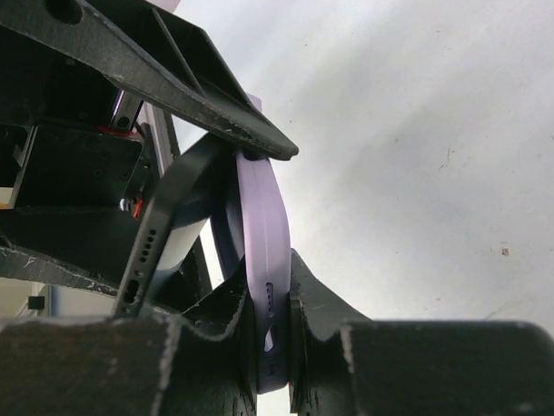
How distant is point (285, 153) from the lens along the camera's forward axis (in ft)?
0.408

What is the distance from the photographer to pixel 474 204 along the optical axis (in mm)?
210

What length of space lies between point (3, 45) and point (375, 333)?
0.487ft

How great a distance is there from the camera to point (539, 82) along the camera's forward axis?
20.0 centimetres

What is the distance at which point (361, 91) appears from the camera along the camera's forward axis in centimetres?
28.5

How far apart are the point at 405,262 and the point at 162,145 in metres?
0.387

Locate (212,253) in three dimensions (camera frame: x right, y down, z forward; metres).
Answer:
(-0.069, 0.049, 0.378)

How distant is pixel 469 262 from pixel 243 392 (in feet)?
0.575

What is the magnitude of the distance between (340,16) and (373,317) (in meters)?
0.257

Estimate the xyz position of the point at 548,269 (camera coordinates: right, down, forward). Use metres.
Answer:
(0.139, 0.031, 0.180)

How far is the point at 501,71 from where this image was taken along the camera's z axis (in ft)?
0.705

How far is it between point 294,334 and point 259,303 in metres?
0.012

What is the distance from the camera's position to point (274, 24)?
38.2 cm

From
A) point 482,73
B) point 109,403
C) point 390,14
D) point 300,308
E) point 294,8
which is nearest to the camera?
point 109,403

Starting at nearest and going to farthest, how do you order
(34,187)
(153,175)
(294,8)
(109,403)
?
(109,403) < (34,187) < (294,8) < (153,175)

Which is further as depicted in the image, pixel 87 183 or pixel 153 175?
pixel 153 175

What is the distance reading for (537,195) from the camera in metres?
0.190

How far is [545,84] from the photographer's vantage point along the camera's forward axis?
198 mm

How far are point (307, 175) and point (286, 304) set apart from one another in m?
0.221

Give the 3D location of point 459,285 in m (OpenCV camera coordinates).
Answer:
(0.107, 0.046, 0.207)

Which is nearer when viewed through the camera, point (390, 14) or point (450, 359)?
point (450, 359)

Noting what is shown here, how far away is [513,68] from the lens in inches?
8.30

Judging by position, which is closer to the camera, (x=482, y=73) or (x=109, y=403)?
(x=109, y=403)
